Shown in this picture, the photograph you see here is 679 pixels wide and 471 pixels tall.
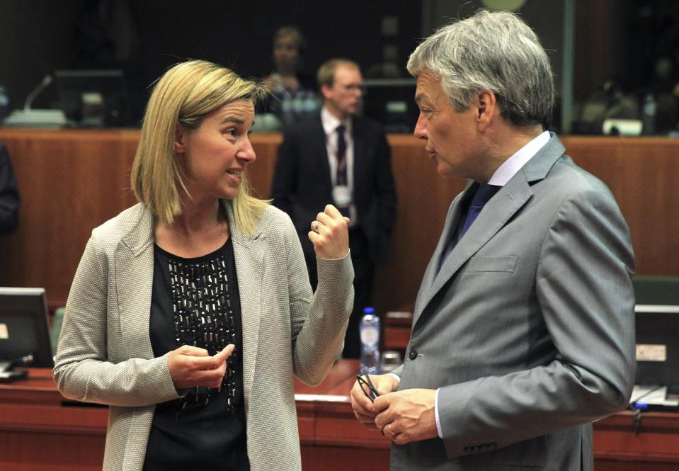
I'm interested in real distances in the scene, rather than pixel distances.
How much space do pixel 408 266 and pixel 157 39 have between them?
476 centimetres

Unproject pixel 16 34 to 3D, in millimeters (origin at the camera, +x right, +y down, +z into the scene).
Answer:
(-2772, -1726, 8055)

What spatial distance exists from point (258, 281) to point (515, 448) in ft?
2.10

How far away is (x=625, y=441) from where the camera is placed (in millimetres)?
2965

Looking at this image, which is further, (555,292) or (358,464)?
(358,464)

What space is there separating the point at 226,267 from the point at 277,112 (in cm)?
401

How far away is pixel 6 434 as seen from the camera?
3195 millimetres

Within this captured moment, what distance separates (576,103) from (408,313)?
1.78 m

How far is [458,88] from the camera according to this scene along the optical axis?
66.0 inches

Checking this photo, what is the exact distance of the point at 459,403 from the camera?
5.18 feet

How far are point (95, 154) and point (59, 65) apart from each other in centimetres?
337

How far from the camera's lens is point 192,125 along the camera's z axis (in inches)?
76.8

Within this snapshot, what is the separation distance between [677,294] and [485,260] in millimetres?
2719

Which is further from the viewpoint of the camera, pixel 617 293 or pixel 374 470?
pixel 374 470

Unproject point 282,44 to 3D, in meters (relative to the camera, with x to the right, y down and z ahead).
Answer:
(-0.36, -1.23, 6.02)

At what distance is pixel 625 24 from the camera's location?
8195 mm

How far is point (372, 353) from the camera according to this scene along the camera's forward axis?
365 centimetres

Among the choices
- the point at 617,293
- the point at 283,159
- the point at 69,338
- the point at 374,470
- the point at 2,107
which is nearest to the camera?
the point at 617,293

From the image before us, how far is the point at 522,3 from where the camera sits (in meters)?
5.89

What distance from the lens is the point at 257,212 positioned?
206cm

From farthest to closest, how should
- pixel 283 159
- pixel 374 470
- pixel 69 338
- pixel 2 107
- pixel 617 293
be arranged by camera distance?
pixel 2 107 > pixel 283 159 > pixel 374 470 > pixel 69 338 > pixel 617 293

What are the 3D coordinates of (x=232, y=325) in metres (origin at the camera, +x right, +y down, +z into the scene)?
(-0.22, 0.19, 1.94)

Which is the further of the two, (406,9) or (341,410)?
(406,9)
